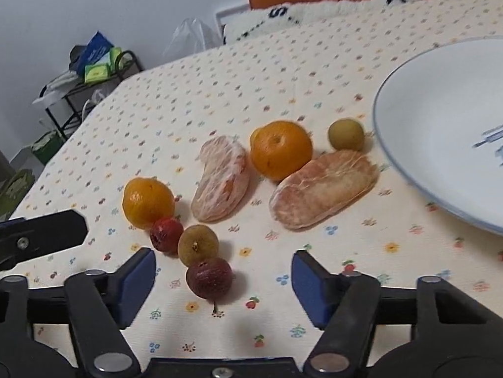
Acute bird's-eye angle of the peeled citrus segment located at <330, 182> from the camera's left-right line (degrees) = 28 deg
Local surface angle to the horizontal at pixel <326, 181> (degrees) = 30 deg
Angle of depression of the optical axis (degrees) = 39 deg
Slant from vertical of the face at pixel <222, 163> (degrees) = 67 deg
